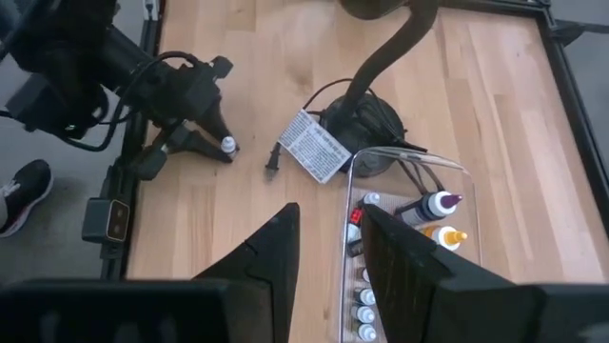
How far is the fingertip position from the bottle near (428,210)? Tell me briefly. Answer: I estimate 0.299 metres.
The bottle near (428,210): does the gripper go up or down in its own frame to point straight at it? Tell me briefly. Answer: Move down.
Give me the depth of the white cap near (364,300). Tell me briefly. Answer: Its depth is about 0.367 metres.
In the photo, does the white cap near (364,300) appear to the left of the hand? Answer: no
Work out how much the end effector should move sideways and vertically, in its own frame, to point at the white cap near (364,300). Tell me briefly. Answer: Shift 0.064 metres to the right and 0.218 metres down.
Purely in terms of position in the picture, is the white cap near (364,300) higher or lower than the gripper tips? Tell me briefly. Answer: In the picture, the white cap near (364,300) appears lower than the gripper tips.
